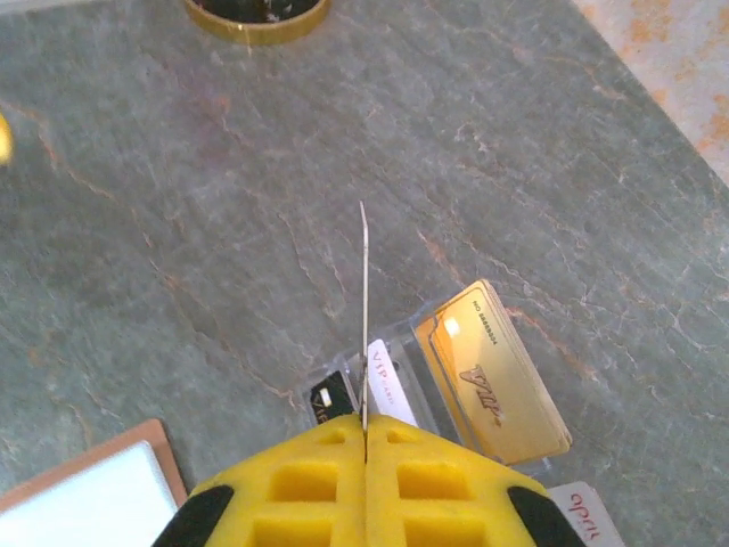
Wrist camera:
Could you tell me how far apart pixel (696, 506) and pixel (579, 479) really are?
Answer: 8.5 centimetres.
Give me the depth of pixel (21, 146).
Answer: 37.1 centimetres.
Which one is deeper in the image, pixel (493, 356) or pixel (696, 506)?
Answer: Pixel (696, 506).
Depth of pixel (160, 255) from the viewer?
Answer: 34.4 centimetres.
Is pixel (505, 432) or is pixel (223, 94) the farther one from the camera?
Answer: Pixel (223, 94).
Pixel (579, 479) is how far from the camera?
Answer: 31.0 centimetres.
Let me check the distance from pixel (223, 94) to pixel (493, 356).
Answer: 34.4 centimetres.
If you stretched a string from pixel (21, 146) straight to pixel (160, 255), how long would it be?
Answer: 16.2 centimetres.
